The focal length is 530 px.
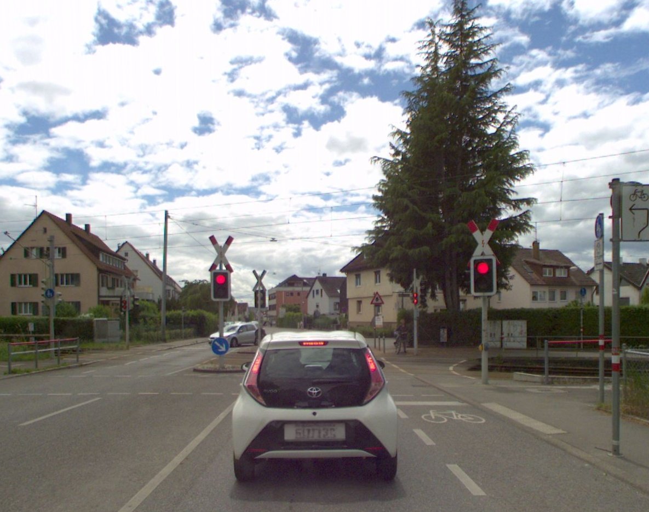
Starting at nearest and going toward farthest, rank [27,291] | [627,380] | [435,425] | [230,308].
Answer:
[435,425], [627,380], [27,291], [230,308]

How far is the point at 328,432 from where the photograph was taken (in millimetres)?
4835

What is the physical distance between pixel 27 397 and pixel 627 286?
235 ft

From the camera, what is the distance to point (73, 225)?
6215cm

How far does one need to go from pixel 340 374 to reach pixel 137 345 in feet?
102

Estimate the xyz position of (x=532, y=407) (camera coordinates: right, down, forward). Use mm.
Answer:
(3639, 2642, 9171)

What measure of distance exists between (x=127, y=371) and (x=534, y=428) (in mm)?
14000

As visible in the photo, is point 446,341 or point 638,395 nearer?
point 638,395

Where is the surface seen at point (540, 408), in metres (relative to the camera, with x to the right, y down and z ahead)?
(3.77, 2.64, 9.14)

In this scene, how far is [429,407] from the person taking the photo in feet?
31.7

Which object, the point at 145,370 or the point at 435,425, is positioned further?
the point at 145,370

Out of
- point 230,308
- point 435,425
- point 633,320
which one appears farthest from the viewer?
point 230,308

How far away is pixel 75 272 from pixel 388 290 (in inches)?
1243

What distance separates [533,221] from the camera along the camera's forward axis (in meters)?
26.0

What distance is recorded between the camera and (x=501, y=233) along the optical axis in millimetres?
24784

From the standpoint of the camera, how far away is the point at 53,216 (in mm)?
55869

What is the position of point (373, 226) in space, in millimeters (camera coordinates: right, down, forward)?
(2526, -1448, 28482)

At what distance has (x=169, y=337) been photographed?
1678 inches

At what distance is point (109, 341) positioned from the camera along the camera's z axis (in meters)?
33.3

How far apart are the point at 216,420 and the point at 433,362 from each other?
14.8 m

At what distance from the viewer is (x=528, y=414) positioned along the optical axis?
8.50 metres

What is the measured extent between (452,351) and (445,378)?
1134 centimetres

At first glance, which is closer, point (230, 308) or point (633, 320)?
point (633, 320)
